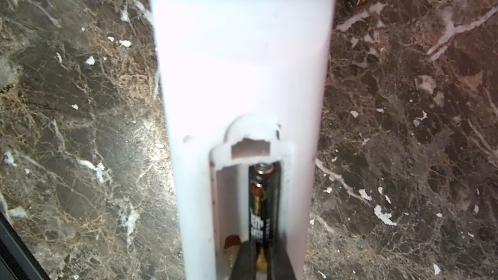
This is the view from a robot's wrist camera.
The gripper-frame move from the fingertips to the remote near (241,58) is 0.4 centimeters left, 6.7 centimeters up and 0.4 centimeters forward.
